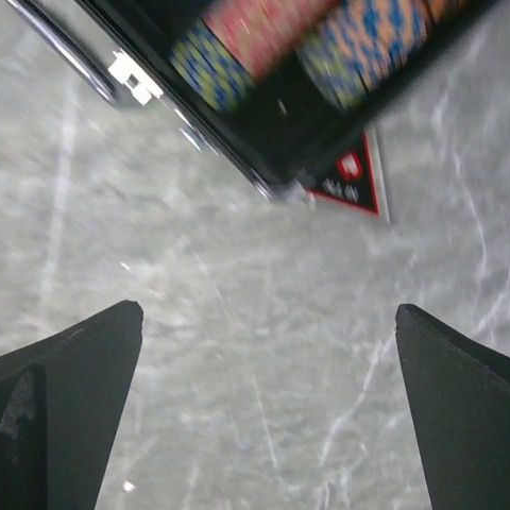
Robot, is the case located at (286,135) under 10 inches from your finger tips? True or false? true
